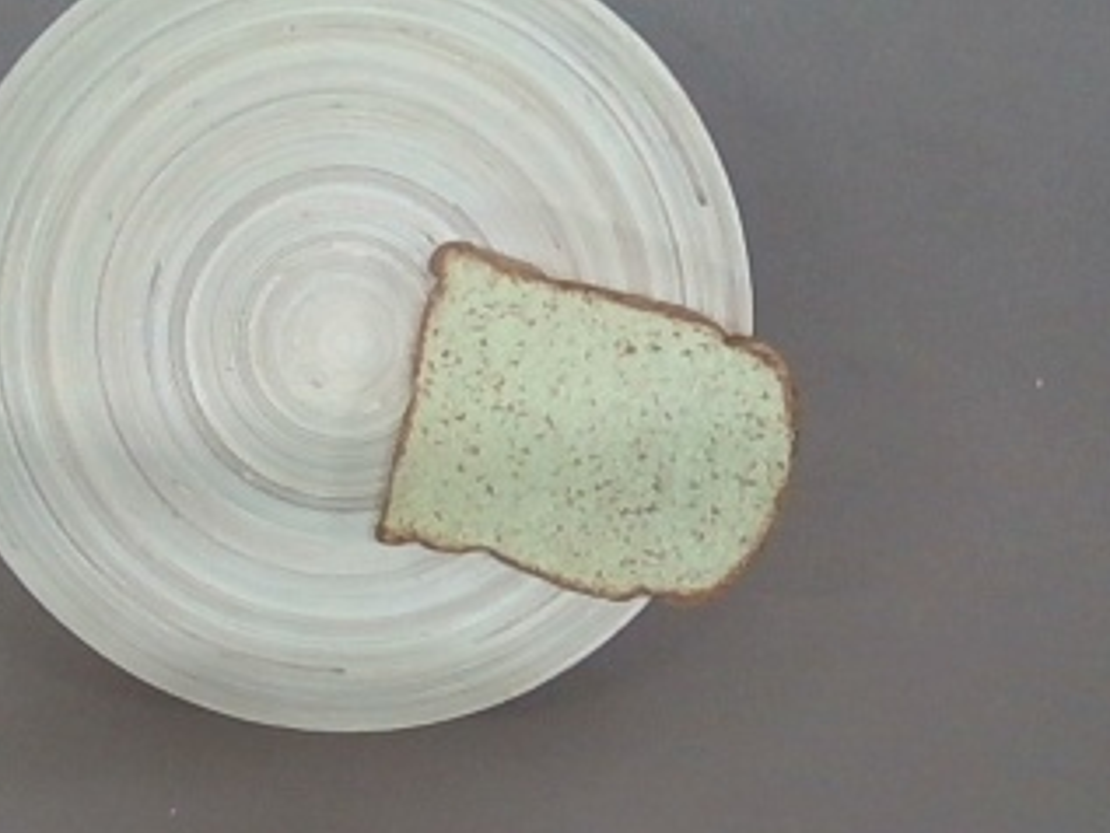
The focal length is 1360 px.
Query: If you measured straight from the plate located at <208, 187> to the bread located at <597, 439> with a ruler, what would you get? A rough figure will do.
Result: ~7 in
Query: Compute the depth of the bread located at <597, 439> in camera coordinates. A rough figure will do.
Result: ~19 in
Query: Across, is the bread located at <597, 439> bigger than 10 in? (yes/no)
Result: No
